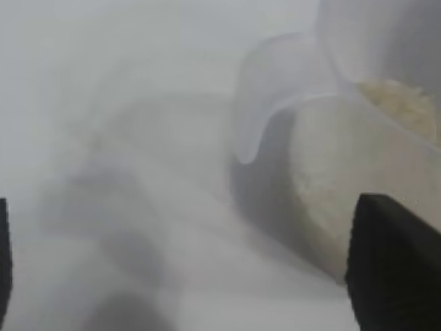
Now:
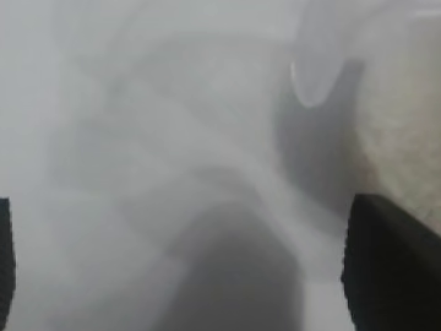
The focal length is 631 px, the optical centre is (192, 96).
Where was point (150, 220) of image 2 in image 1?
[131, 254]
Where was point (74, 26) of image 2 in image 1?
[63, 96]
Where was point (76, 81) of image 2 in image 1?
[67, 142]
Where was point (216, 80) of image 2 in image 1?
[182, 136]
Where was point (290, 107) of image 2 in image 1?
[243, 156]
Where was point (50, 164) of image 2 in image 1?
[49, 213]
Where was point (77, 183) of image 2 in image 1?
[71, 227]
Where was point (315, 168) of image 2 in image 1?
[263, 206]
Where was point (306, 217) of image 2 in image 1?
[257, 246]
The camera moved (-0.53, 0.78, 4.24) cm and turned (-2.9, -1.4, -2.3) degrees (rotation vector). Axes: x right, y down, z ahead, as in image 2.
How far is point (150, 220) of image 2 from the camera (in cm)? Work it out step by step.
Match in image 1: (131, 254)
Lens distortion: small
Without the rotation = (131, 254) rotated by (2.9, 1.4, 2.3) degrees = (142, 218)
Shift in x = 142 - 150 = -8 px, too small to triangulate
Depth by eye: about 16.3 cm
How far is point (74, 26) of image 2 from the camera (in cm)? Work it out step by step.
Match in image 1: (63, 96)
Lens distortion: small
Without the rotation = (63, 96) rotated by (2.9, 1.4, 2.3) degrees = (80, 59)
Shift in y = 59 - 26 = 33 px
Pixels from centre = 59 - 96 = -37 px
Depth = (focal length * move down - pixels from centre * move ahead) / shift = (631 * 0.78 - (-37) * 4.24) / 33 = (492.18 - (-156.88)) / 33 = 649.06 / 33 = 19.7 cm
